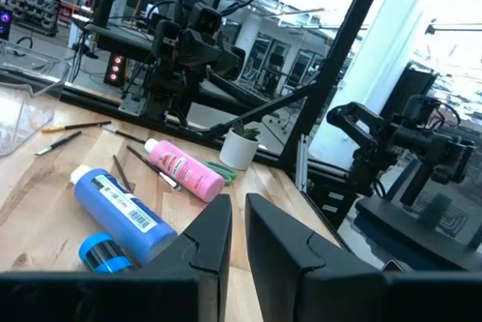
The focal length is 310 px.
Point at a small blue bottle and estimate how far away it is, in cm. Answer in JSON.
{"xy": [137, 229], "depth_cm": 31.6}
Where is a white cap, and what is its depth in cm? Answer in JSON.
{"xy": [153, 142], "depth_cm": 57.1}
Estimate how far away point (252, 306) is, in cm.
32.7
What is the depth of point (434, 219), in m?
1.745
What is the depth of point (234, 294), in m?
0.334
